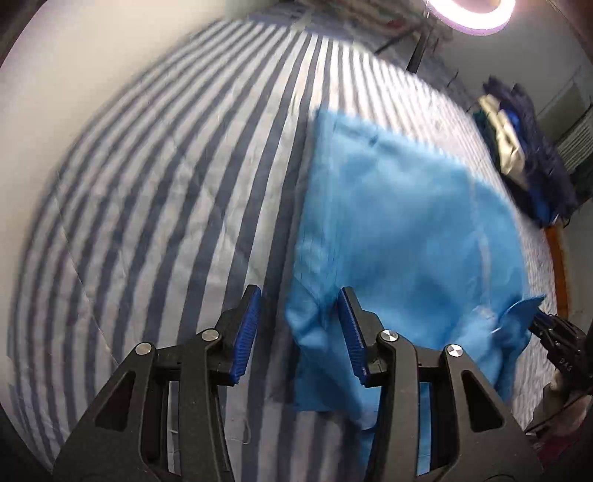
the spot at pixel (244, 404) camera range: 3.8 inches.
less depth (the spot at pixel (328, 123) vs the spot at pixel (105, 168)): The spot at pixel (105, 168).
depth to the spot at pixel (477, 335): 4.8 inches.
